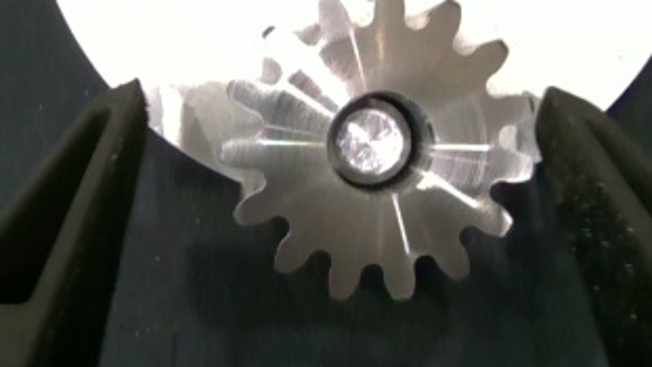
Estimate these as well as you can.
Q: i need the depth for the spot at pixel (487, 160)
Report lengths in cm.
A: roughly 11.1 centimeters
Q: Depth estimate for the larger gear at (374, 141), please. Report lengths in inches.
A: roughly 4.4 inches
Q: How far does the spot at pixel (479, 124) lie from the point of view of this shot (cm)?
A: roughly 11.1 centimeters
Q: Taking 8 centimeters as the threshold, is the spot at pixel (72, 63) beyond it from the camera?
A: yes
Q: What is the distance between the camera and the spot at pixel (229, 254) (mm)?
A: roughly 148 millimeters
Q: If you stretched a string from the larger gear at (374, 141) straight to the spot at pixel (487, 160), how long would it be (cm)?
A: roughly 1.8 centimeters
